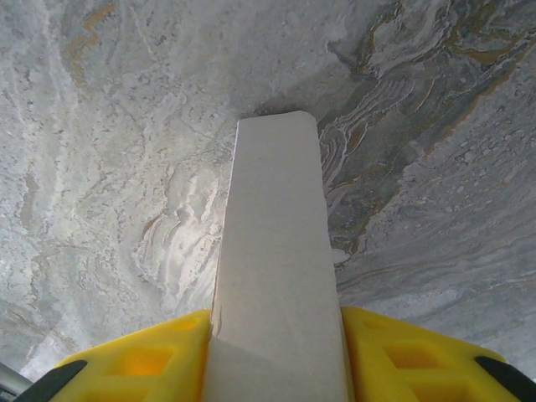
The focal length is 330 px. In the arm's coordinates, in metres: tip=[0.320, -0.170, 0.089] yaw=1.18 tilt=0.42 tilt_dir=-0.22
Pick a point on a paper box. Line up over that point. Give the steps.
Paper box: at (276, 243)
Spot straight below the gripper: (262, 150)
Gap right in the picture ≈ 0.002 m
Gap up in the picture ≈ 0.015 m, ignoring height (the point only appears below the landing spot because of the viewpoint)
Picture right, in the arm's axes = (cos(yaw), sin(yaw)) = (cos(1.18), sin(1.18)) = (0.381, 0.925)
Picture up, in the arm's axes = (-sin(yaw), cos(yaw)) = (-0.925, 0.381)
Move = gap right * picture right + gap up * picture up = 0.002 * (0.381, 0.925) + 0.015 * (-0.925, 0.381) = (-0.013, 0.008) m
New position = tip + move = (0.320, -0.170) + (-0.013, 0.008) = (0.307, -0.162) m
Length of the move = sqrt((-0.013)^2 + 0.008^2) = 0.015 m
Already lined up (within 0.02 m)? 0.015 < 0.02, so yes
